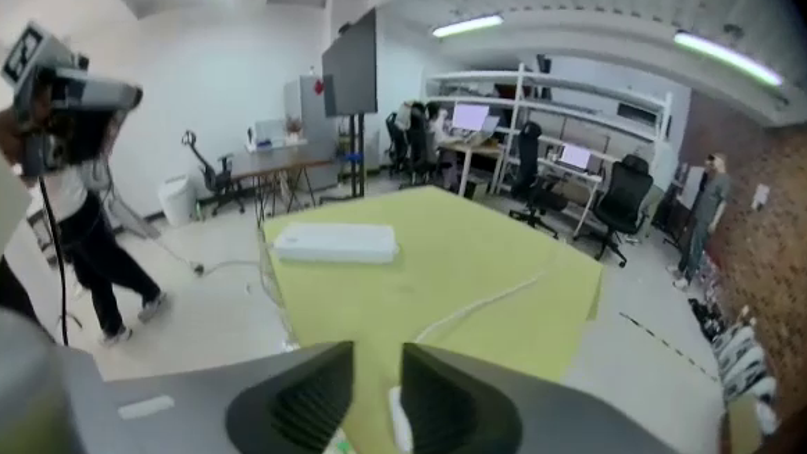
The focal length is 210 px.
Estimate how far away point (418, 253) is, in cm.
39.0
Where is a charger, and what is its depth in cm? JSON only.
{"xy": [396, 418], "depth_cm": 15.5}
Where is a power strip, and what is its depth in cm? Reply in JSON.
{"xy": [338, 246], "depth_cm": 35.1}
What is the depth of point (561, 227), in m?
2.098
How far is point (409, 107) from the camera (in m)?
2.162
